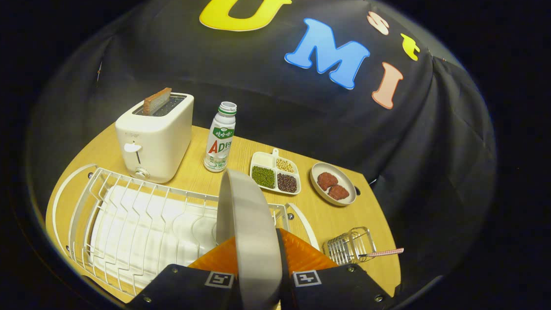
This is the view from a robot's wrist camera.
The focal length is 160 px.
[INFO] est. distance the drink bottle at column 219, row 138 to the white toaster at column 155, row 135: 13 cm
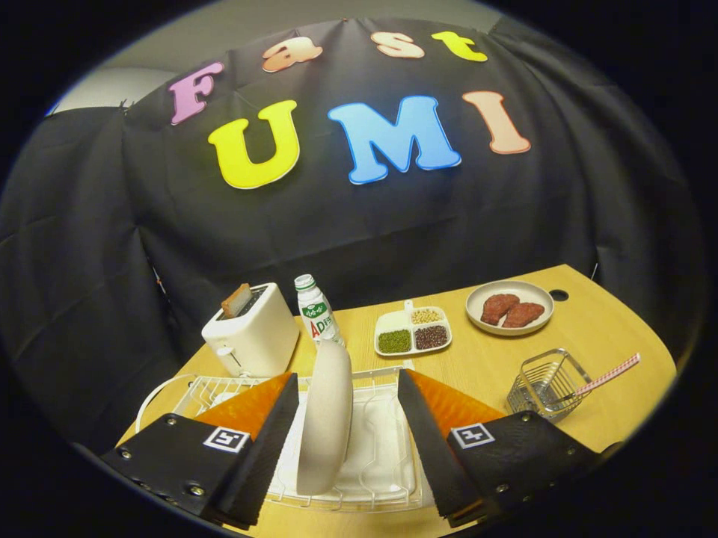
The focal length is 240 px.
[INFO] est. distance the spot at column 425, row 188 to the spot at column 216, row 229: 65 cm
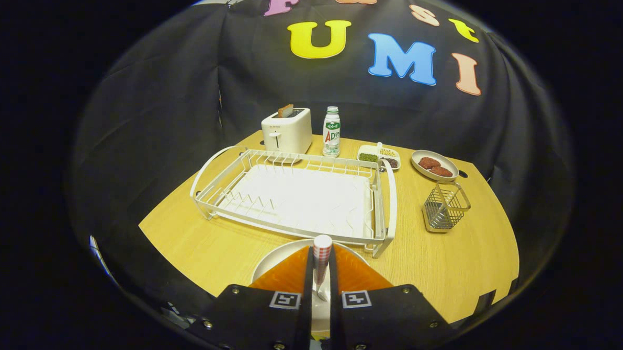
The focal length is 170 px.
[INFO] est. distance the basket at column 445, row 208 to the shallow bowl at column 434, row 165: 32 cm
